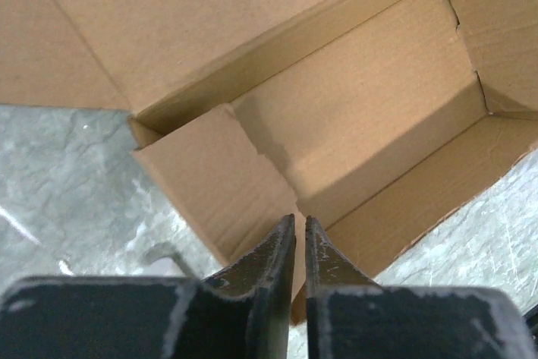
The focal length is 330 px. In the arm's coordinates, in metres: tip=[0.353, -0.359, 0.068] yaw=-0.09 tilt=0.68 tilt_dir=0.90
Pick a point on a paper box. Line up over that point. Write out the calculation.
Paper box: pixel (394, 96)
Going straight down, the gripper lands at: (269, 188)
Gap right in the picture ~ 0.074 m
Gap up in the picture ~ 0.052 m
Picture right, in the arm's axes = (cos(yaw), sin(yaw)) = (cos(-0.09), sin(-0.09)) = (0.996, -0.090)
Picture up, in the arm's axes = (-sin(yaw), cos(yaw)) = (0.090, 0.996)
Move = gap right * picture right + gap up * picture up = 0.074 * (0.996, -0.090) + 0.052 * (0.090, 0.996) = (0.078, 0.045) m
Target = tip + move = (0.353, -0.359) + (0.078, 0.045) = (0.431, -0.314) m
Length of the move = sqrt(0.078**2 + 0.045**2) = 0.090 m
Lined up before moving (within 0.02 m)? 0.090 >= 0.02, so no
